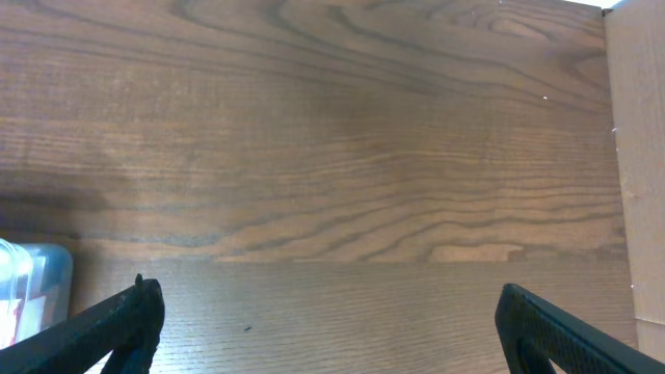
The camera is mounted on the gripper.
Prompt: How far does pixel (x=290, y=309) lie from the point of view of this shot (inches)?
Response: 13.1 inches.

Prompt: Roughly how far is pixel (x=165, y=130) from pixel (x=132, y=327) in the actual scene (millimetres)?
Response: That's roughly 286 millimetres.

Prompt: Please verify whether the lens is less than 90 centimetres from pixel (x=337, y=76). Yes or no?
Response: Yes.

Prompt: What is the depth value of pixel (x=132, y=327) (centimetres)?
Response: 8.1 centimetres.

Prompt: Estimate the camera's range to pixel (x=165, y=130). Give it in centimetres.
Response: About 32.9 centimetres.

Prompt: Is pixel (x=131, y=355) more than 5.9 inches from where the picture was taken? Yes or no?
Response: No.

